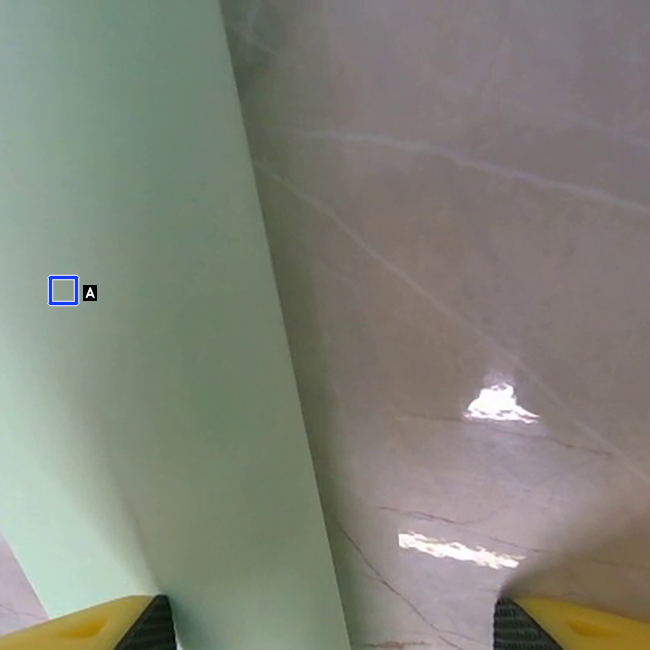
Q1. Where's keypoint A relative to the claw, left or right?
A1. left

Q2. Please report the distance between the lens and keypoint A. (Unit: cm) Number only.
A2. 9.1

